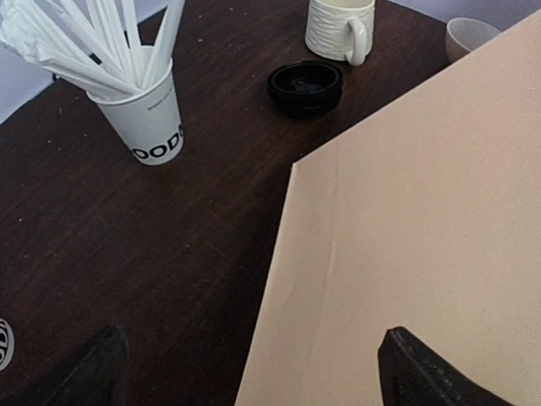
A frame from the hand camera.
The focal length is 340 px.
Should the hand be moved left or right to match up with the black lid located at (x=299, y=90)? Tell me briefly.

With the gripper as reference, the black lid located at (x=299, y=90) sits to the right.

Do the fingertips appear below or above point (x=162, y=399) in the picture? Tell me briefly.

In the picture, the fingertips are above point (x=162, y=399).

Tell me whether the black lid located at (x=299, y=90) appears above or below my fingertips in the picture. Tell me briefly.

The black lid located at (x=299, y=90) appears above the fingertips in the picture.

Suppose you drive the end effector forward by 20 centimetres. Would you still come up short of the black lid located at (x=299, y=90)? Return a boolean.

True

